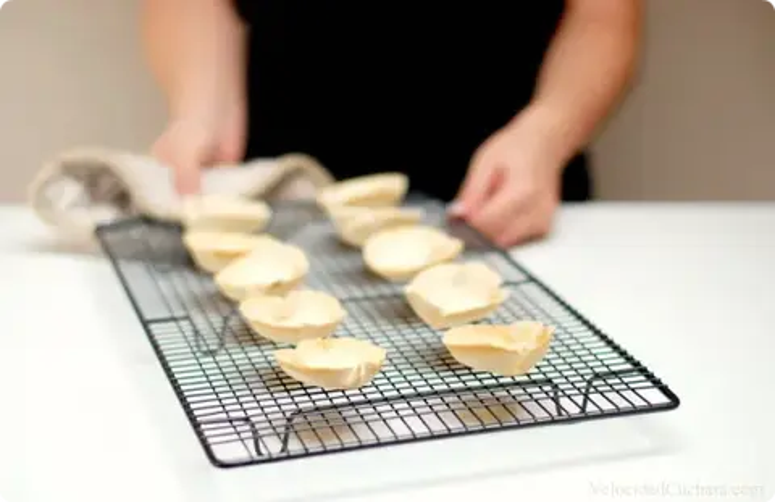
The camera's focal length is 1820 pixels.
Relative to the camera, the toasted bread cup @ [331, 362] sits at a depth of 1.28 m.
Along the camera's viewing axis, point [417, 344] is 1.40 m out.
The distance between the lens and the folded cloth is 1.71 m.
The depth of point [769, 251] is 1.70 m.
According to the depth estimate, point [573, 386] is 1.29 m from the camera.
